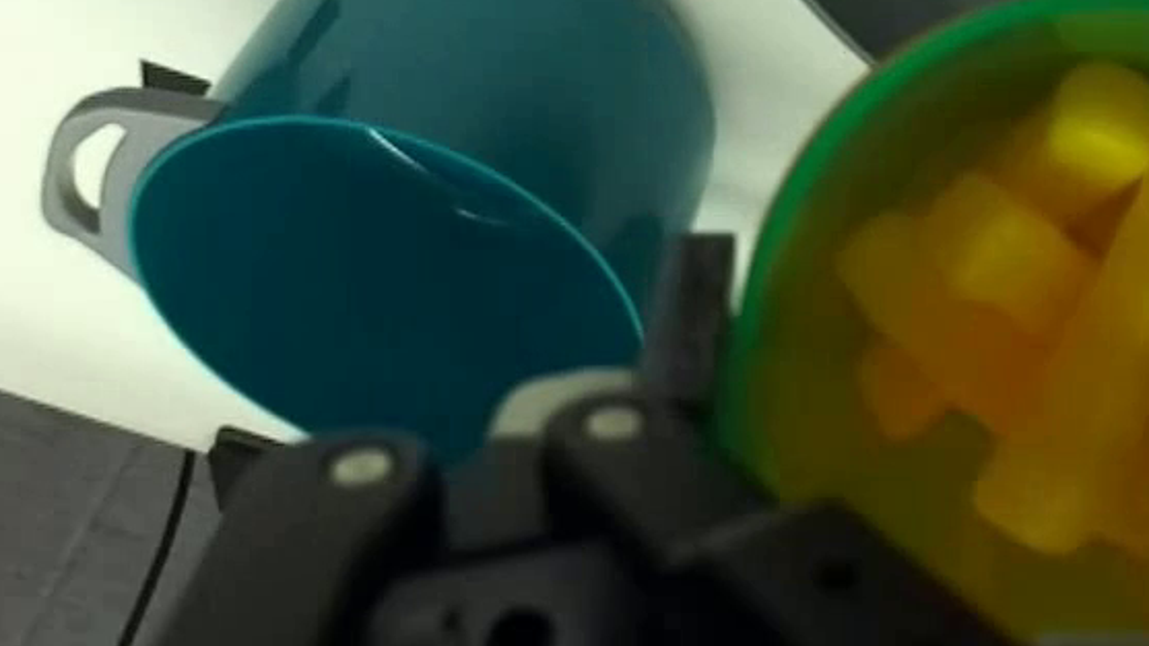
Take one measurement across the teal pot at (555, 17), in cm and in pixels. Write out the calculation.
Actual size ≈ 13.1 cm
Opposite edges: (183, 341), (678, 27)
Size in the image = √((678 − 183)² + (341 − 27)²) = 586 px
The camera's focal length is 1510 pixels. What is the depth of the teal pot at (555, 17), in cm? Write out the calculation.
Distance = focal length × actual size / size in the image = 1510 × 13.1 / 586 = 33.8 cm
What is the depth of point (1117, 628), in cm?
15.7
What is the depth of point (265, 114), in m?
0.286
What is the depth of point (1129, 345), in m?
0.162
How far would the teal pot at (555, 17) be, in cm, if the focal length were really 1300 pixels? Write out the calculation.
Distance = focal length × actual size / size in the image = 1300 × 13.1 / 586 = 29.1 cm
